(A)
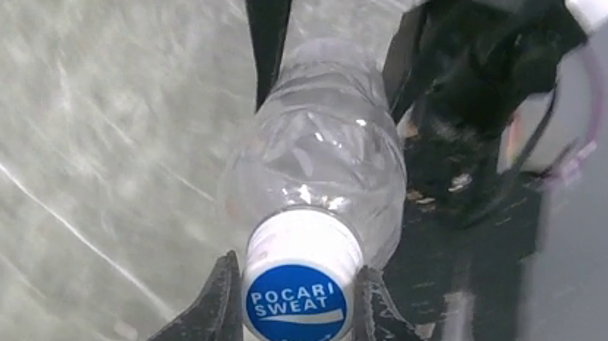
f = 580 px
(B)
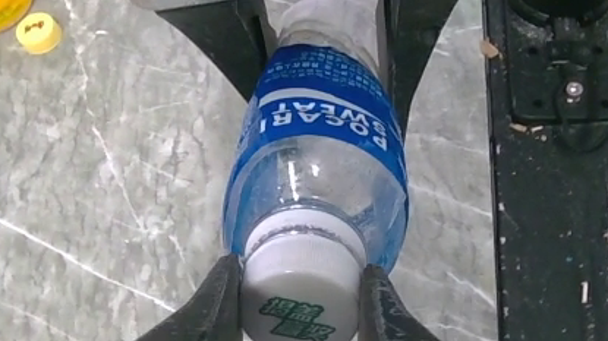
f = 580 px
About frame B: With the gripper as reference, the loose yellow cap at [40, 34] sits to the left.
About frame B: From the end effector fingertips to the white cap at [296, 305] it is 0.8 inches.
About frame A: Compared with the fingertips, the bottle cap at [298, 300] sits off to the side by 0.1 inches left.
